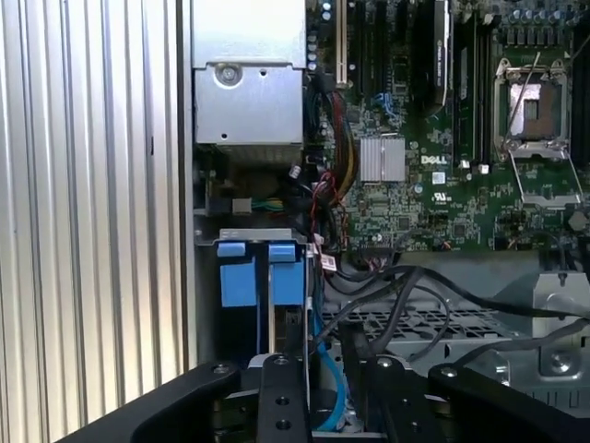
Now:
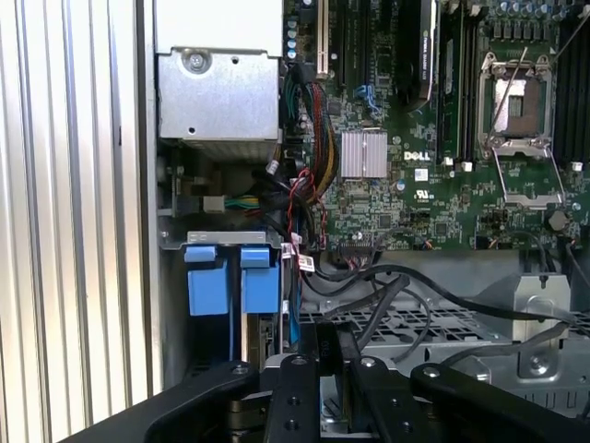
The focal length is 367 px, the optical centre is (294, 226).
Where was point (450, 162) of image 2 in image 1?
[466, 165]
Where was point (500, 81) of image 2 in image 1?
[514, 86]
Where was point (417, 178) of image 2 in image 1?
[434, 181]
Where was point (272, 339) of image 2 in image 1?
[297, 330]
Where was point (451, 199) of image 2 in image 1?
[468, 201]
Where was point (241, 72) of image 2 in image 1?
[268, 83]
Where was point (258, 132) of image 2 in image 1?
[285, 136]
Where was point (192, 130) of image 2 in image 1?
[224, 136]
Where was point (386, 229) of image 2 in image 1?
[405, 231]
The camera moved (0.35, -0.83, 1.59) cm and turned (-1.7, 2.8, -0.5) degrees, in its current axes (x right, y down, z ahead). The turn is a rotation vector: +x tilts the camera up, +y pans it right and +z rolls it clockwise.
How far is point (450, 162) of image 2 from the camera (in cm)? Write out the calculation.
In image 1: (466, 165)
Lens distortion: small
Corrected for the turn = (466, 165) rotated by (1.7, -2.8, 0.5) degrees = (446, 157)
Parallax in y = 157 − 162 = -5 px, too small to triangulate
Depth ≈ 33.7 cm
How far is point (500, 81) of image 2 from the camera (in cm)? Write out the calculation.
In image 1: (514, 86)
Lens distortion: small
Corrected for the turn = (514, 86) rotated by (1.7, -2.8, 0.5) degrees = (494, 79)
Parallax in x = 494 − 500 = -6 px, too small to triangulate
Depth ≈ 35.3 cm
